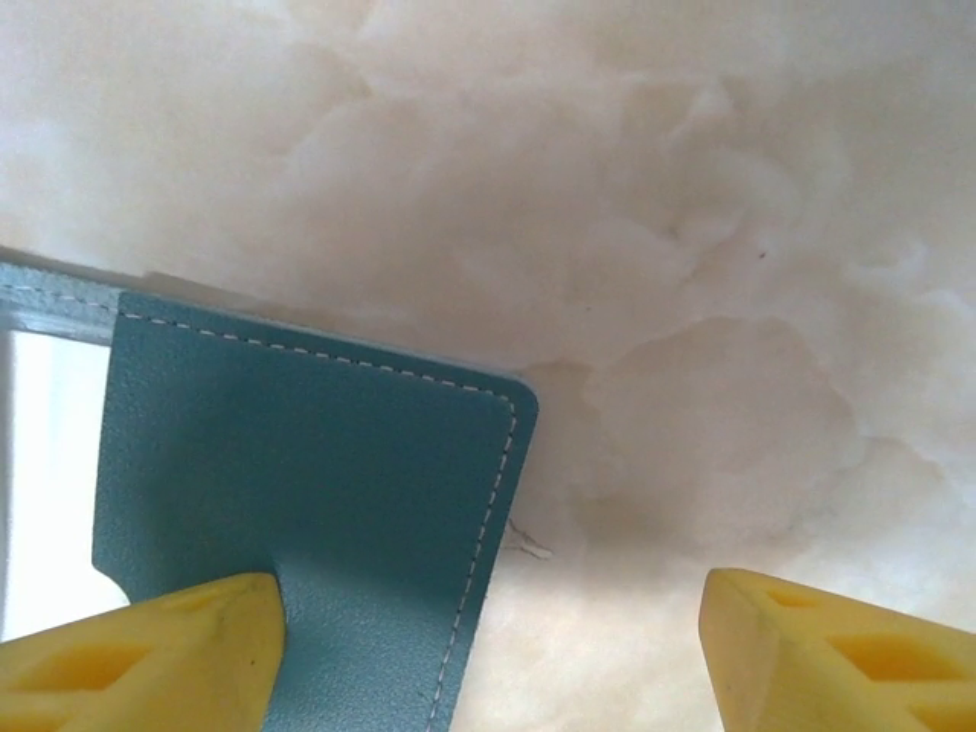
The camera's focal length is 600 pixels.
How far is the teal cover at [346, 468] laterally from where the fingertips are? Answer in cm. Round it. 2 cm to the left, roughly.
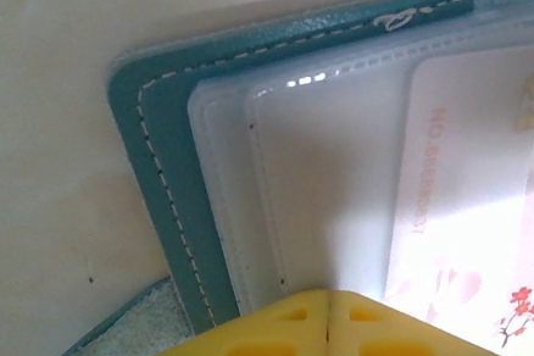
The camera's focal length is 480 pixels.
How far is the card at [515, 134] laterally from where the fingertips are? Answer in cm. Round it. 3 cm to the right, roughly.
